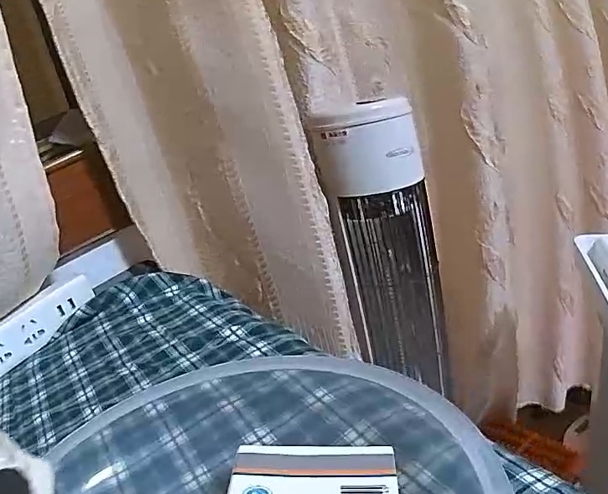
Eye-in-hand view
<question>The point at x=444, y=359 is how far from the camera? Measure in centimeters. Leave out the unit.</question>
<answer>70.9</answer>
<question>Which has the lower depth value, the point at x=269, y=432 or the point at x=68, y=309?</question>
<answer>point at x=269, y=432</answer>
<question>Which sits further from the lens, the point at x=151, y=451 or the point at x=101, y=385?</question>
<answer>point at x=101, y=385</answer>
<question>the point at x=179, y=478 further than 30 centimetres from cam</question>
<answer>nope</answer>
<question>From where this photo was taken, how far away is the point at x=298, y=383? Measure in centimeters. Leave out the unit.</question>
<answer>26.2</answer>
<question>how far between the point at x=101, y=385 and the point at x=151, y=451
Measure in centimeters. Leave out the unit.</question>
<answer>12.0</answer>
